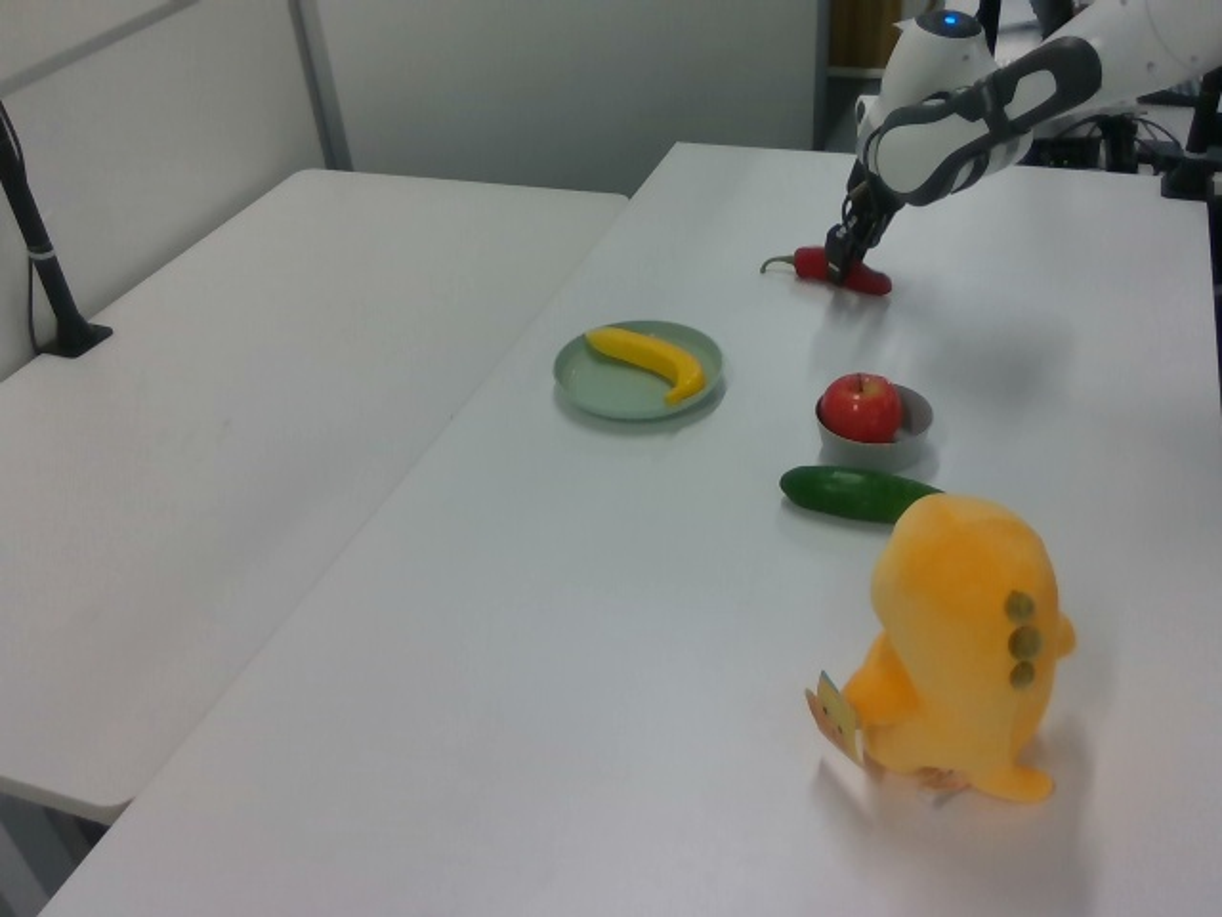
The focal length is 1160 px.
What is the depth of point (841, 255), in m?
1.407
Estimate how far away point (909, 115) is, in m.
1.166
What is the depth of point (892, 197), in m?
1.357
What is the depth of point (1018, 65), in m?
1.064
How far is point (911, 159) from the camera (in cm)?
116.6
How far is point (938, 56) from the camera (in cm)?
120.6
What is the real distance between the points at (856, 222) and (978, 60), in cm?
24.6
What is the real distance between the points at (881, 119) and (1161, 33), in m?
0.350
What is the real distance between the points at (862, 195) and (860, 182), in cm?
1.6
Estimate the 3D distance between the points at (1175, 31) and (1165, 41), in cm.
1.2
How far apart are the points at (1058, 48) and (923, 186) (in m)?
0.188
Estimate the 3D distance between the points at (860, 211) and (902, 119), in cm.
21.4
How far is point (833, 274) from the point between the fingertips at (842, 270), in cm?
3.9
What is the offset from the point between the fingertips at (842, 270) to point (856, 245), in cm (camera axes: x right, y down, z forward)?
0.2, -1.9, -7.3
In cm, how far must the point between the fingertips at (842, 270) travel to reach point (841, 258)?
8.7
